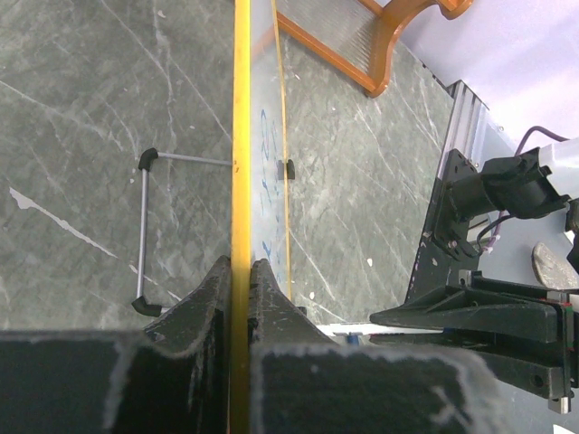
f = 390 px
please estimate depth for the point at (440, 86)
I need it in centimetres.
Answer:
About 74.1 cm.
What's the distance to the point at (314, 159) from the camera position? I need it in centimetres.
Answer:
Approximately 50.2 cm.
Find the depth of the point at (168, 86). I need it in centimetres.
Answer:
Estimated at 40.7 cm.
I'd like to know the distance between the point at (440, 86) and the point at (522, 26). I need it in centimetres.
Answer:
Approximately 15.0 cm.
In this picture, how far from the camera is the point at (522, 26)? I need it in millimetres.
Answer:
Somewhere near 683 mm.
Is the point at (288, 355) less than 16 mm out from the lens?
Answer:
nope
